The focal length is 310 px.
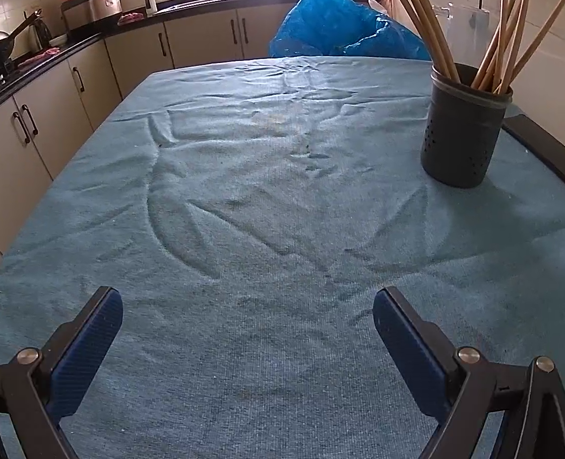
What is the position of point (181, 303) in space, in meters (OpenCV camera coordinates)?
(-0.066, 0.050, 0.195)

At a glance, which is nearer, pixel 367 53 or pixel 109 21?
pixel 367 53

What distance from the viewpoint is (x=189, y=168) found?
301 mm

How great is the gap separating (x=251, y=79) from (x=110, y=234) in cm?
36.3

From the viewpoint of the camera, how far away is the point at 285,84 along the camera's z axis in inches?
17.65

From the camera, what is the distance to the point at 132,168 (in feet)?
1.008

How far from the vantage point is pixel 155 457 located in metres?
0.120

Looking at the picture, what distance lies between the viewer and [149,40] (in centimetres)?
123.9

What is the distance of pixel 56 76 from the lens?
89.2cm

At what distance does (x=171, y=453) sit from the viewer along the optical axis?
12.3 cm

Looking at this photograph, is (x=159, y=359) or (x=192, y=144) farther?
(x=192, y=144)

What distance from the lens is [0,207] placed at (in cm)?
67.7

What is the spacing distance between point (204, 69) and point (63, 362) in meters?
0.597

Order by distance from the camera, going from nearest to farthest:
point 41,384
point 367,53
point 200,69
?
1. point 41,384
2. point 200,69
3. point 367,53

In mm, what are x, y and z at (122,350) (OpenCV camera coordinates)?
(-98, 80, 166)

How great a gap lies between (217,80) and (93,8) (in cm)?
127.6

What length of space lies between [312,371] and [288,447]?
4.7 centimetres

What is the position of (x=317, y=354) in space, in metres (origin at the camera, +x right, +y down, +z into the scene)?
(0.021, 0.073, 0.169)

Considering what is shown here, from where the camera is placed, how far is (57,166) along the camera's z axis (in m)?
0.976

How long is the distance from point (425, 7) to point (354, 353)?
0.883 ft

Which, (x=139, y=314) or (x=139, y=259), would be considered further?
(x=139, y=259)

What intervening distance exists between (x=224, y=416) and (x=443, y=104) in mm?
279

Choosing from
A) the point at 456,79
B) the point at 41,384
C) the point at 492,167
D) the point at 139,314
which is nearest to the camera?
the point at 41,384
